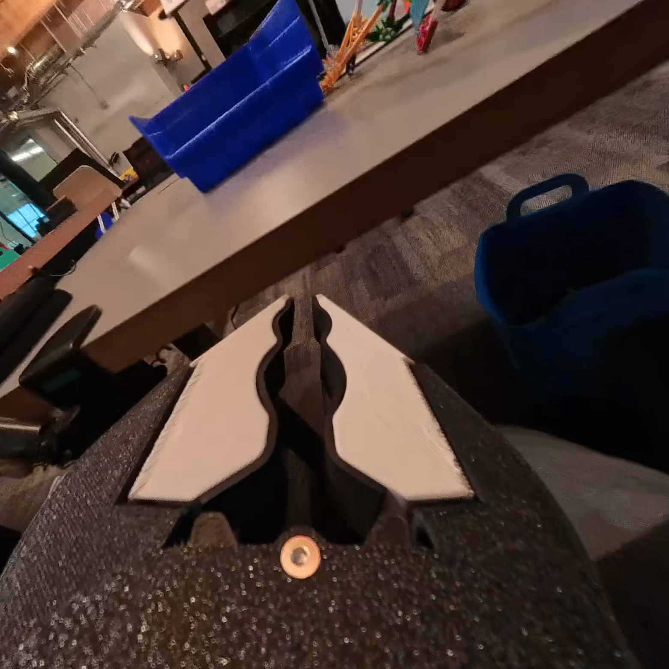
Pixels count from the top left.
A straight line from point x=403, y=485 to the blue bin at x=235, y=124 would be 425 mm long.
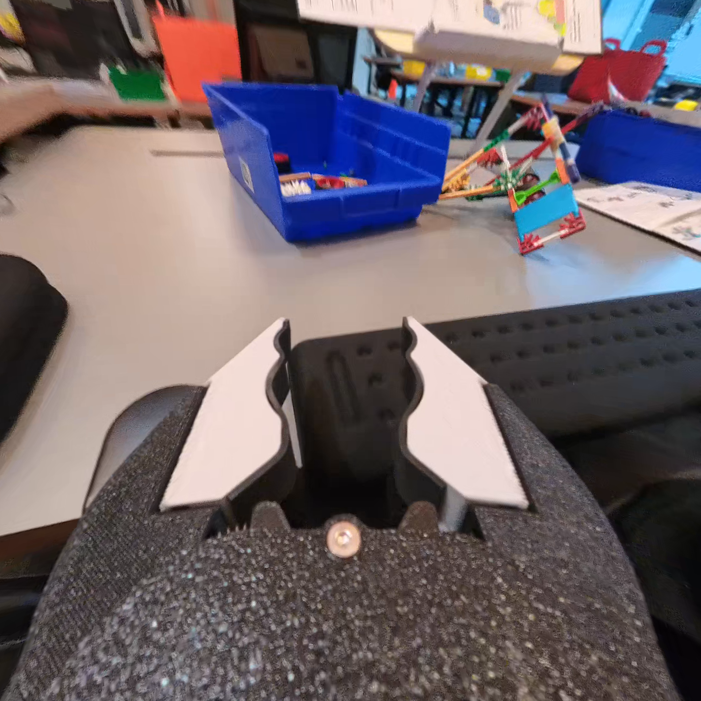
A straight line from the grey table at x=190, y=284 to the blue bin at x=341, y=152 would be 394 mm long.
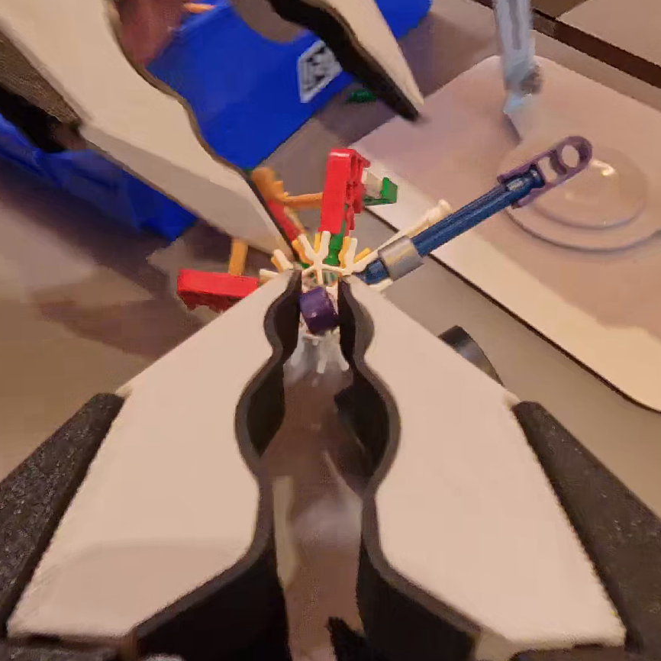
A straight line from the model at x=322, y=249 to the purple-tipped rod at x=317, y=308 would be 28 mm long.
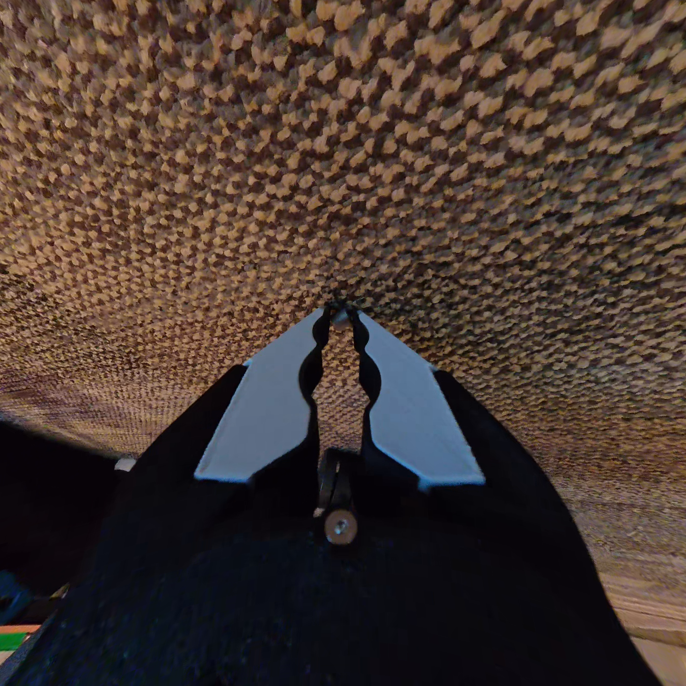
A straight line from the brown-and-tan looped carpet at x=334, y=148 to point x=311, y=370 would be 74 mm long.
